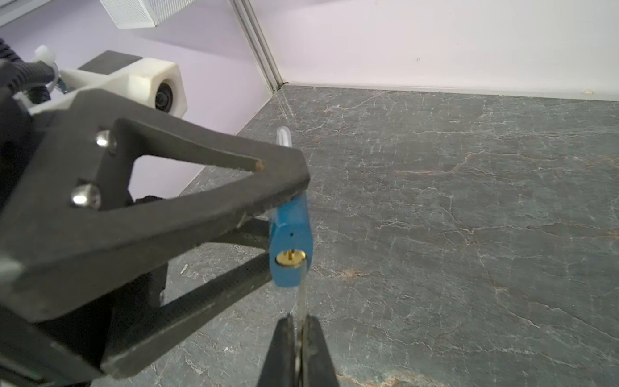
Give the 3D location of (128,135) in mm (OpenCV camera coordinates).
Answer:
(-61, -19, 97)

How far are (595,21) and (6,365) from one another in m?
0.61

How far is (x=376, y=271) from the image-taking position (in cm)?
38.0

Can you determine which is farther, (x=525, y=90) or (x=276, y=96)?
(x=276, y=96)

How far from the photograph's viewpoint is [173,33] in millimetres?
595

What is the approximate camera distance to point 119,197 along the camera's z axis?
0.09 metres

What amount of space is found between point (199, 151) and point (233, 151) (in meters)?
0.01

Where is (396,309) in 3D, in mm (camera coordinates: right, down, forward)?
(93, 116, 346)

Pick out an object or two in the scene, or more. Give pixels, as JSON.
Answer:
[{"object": "key", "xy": [301, 300]}]

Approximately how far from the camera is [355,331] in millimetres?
346

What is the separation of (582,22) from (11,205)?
1.936 feet

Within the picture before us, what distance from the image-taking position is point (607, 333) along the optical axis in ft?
0.91

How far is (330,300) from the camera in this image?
1.234ft

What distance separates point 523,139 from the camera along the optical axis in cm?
42.3

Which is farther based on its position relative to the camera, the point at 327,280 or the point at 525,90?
the point at 525,90

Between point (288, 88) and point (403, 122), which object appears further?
point (288, 88)

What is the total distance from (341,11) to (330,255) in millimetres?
451

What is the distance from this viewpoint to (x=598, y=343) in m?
0.28
